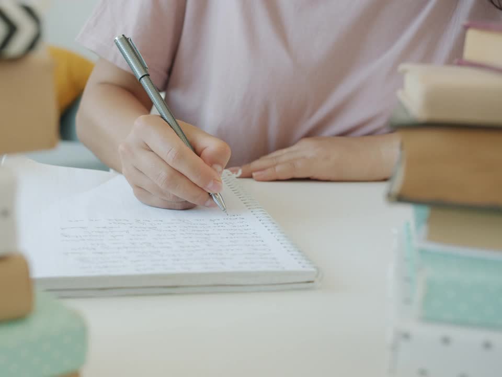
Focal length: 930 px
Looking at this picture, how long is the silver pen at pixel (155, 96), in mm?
around 152mm
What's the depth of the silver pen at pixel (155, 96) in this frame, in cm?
Depth: 68.4cm.
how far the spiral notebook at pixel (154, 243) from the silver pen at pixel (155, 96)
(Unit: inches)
approx 5.8in
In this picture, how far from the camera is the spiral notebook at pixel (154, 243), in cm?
The spiral notebook at pixel (154, 243) sits about 57.7cm away.
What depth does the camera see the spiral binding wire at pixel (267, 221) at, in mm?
624mm from the camera.
